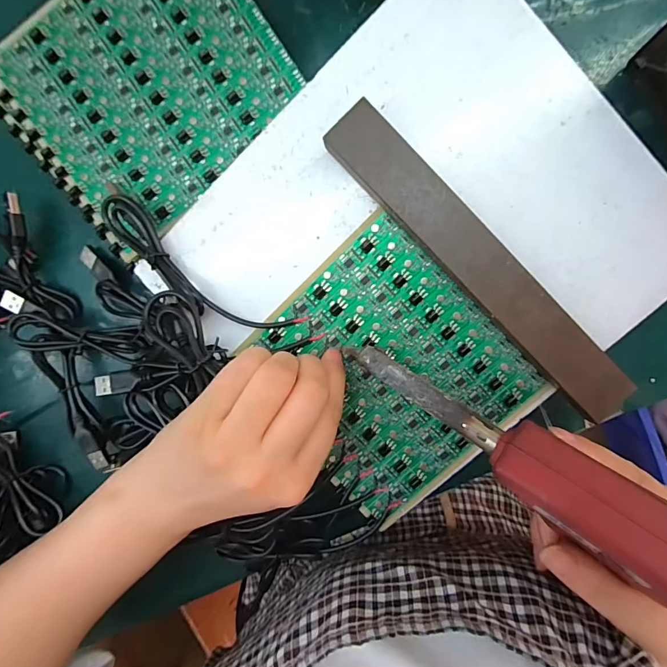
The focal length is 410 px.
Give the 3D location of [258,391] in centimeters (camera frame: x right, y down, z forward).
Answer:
(-3.1, 2.6, 18.5)

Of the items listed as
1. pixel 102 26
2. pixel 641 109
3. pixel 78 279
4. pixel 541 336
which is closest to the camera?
pixel 541 336

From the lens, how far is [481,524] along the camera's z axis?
1.047ft

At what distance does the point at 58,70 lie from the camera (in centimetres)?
26.8

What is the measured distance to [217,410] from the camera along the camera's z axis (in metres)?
0.186

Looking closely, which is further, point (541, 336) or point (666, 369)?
point (666, 369)

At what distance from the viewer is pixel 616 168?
20.0cm

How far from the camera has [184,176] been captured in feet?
0.861

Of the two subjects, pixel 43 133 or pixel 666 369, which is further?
pixel 43 133

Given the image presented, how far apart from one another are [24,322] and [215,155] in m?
0.167

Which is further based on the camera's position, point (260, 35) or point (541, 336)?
point (260, 35)

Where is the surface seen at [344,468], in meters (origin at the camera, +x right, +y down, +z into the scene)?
(0.008, 0.083, 0.249)

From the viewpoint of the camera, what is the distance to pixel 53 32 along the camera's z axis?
0.870 feet

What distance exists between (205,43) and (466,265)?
0.657ft

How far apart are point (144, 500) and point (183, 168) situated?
7.45 inches

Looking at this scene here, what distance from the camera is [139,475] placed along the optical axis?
0.216 m

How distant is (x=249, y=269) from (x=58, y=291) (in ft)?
0.502

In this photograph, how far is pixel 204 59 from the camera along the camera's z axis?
0.824 feet

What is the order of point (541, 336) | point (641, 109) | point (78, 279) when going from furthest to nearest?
point (78, 279) → point (641, 109) → point (541, 336)

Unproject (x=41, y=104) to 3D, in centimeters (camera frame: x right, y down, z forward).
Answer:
(-17.5, -13.9, 27.3)

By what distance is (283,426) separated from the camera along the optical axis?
0.606 feet

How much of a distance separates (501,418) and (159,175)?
0.254 meters

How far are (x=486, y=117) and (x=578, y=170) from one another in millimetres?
57
